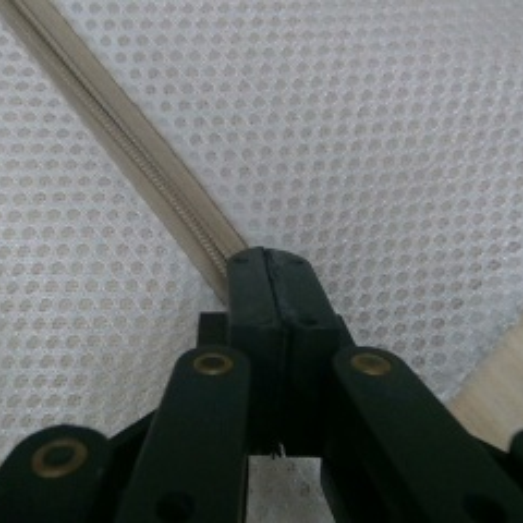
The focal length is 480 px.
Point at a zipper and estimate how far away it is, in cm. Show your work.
Pixel: (123, 140)
Edges: (106, 150), (146, 119)
Size in pixels = sqrt((146 - 106)^2 + (150 - 119)^2) = 51 px
Actual size ≈ 1.3 cm
Depth = focal length * actual size / size in pixels = 480 * 1.3 / 51 = 12.2 cm
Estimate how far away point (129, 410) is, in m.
0.095
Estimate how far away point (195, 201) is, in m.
0.104
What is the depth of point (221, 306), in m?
0.099
